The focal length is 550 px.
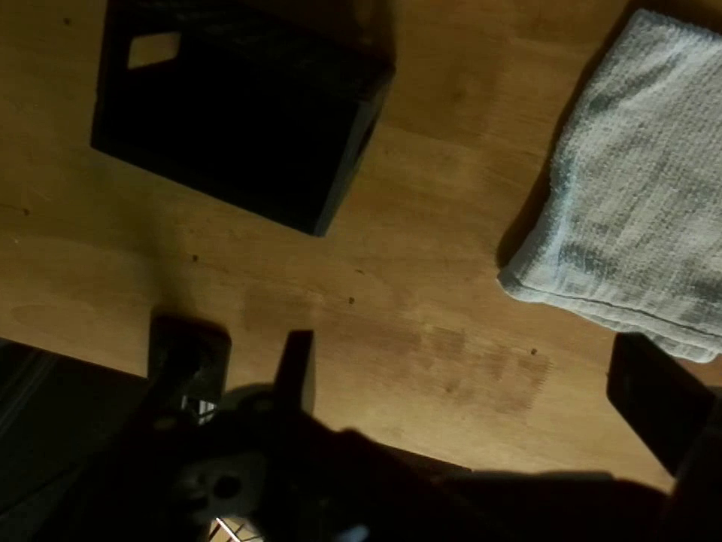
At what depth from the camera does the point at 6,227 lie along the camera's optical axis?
49.2 cm

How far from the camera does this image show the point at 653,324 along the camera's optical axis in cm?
42.4

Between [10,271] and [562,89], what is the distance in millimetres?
498

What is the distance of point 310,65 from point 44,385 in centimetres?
103.3

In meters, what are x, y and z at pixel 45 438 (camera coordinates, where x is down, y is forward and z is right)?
(0.322, 1.061, -0.607)

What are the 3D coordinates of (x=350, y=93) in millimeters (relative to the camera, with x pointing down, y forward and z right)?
(-90, 280, -6)

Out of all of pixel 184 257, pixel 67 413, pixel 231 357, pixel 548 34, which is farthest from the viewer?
pixel 67 413

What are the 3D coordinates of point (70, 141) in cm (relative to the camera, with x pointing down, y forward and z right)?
(-10.4, 44.4, -23.3)

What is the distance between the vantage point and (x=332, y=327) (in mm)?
490

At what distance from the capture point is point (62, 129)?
0.44 m

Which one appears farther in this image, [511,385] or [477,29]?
[511,385]

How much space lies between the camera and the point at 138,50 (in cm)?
40.2

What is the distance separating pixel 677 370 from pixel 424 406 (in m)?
0.40

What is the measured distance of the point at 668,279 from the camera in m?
0.41

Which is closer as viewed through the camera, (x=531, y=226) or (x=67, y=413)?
(x=531, y=226)

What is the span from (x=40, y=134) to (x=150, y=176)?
9.4 cm

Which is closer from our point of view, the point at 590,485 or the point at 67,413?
the point at 590,485

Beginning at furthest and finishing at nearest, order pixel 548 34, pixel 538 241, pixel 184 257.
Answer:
pixel 184 257, pixel 538 241, pixel 548 34

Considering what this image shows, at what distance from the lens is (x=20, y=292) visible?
1.718ft

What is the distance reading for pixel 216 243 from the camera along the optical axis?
0.47m

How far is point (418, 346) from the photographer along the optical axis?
48.5 centimetres

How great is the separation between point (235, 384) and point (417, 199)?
260 mm

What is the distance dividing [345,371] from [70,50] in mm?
340
